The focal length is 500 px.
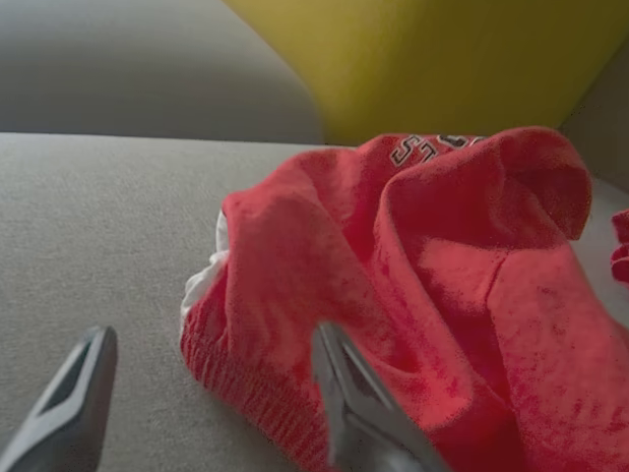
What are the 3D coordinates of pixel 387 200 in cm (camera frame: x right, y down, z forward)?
(3.0, -1.5, 22.5)

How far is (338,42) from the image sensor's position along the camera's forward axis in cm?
63.2

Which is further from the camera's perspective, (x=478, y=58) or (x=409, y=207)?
(x=478, y=58)

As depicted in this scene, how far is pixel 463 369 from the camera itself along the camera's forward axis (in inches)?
6.37

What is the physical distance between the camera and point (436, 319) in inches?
6.92

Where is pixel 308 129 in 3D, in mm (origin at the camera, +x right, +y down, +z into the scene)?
(-9, -125, 606)

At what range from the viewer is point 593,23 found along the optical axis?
0.613 m

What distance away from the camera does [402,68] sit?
1.908 ft

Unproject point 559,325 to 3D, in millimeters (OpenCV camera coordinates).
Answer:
(75, 28, 171)

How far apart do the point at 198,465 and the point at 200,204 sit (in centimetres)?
14.7

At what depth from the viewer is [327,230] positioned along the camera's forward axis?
199mm

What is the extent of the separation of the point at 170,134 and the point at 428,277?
1.187 ft

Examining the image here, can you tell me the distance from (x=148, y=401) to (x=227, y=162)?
18.5 cm

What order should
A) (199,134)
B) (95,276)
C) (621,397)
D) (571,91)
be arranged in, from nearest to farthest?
(621,397), (95,276), (199,134), (571,91)

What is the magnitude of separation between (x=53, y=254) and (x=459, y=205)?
17.9 cm

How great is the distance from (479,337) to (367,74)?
479mm

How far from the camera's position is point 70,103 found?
0.429 meters

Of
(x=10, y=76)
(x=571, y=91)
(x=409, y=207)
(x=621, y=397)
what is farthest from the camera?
(x=571, y=91)

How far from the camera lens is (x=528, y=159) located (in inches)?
10.40

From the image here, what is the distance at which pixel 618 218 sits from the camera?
37.5 centimetres

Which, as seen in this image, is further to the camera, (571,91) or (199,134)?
(571,91)
